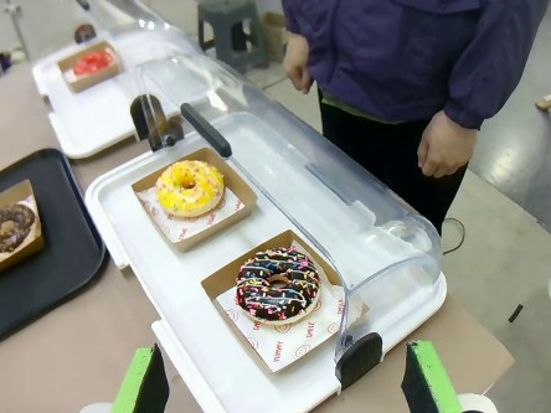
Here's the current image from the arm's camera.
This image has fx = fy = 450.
Question: Now find how far the surface at (501, 61) is from the surface at (122, 55). In cm, please. Format: JSON
Answer: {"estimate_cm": 54.6}

Question: please estimate depth for the surface at (374, 148)
In cm, please. Format: JSON
Answer: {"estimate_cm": 87.8}

Question: The surface at (289, 215) — depth, in cm? Format: JSON
Answer: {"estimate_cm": 36.5}

